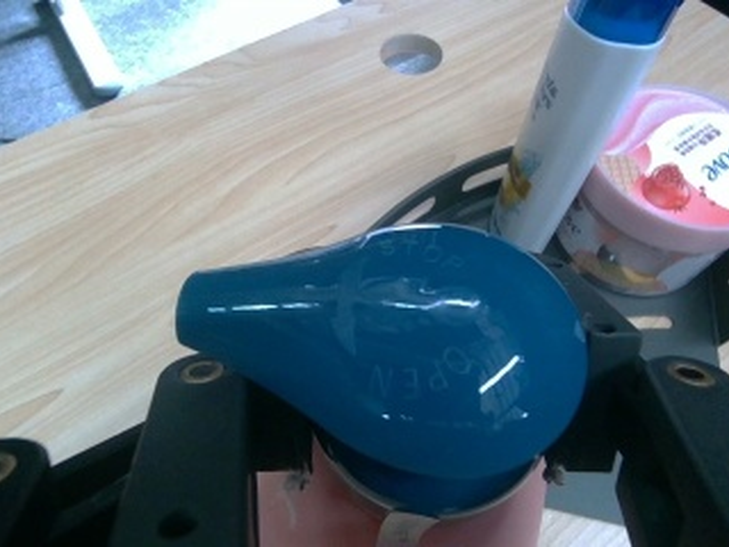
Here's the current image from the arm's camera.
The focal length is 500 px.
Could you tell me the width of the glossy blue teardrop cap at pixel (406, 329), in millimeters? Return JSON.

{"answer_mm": 48}

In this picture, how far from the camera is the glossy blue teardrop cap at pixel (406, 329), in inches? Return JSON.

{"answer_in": 2.8}

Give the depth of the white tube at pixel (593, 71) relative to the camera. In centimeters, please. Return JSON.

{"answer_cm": 18.2}

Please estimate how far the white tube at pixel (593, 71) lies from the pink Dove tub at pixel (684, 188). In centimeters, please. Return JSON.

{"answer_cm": 9.3}

